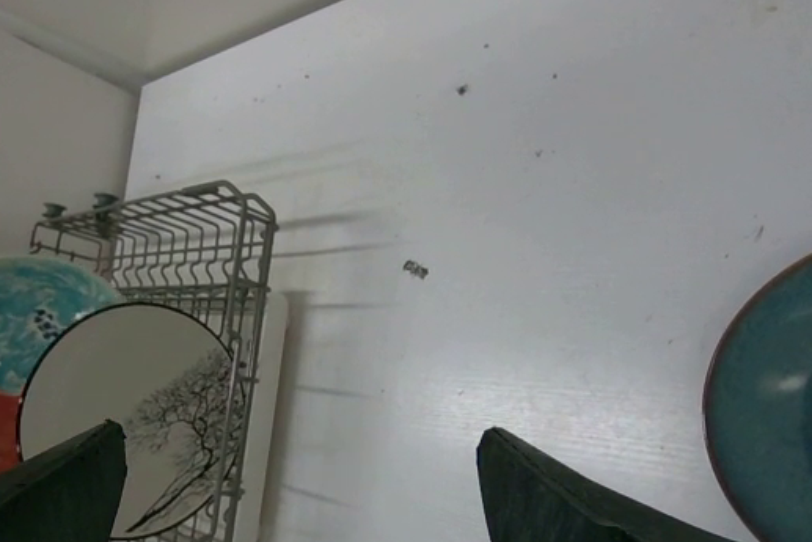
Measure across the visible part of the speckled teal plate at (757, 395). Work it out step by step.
Actual size ≈ 14.3 cm
Opposite edges: (757, 292), (757, 536)
Apparent size = 536 - 292 = 244 px
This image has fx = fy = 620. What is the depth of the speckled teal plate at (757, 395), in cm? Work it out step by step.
Distance from the camera = focal length · actual size / apparent size = 620 · 14.3 / 244 = 36.3 cm
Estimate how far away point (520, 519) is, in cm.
11.6
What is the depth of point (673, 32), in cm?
44.6
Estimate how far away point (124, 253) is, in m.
0.841
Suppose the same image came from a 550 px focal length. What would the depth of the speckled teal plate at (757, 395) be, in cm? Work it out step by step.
Distance from the camera = focal length · actual size / apparent size = 550 · 14.3 / 244 = 32.2 cm
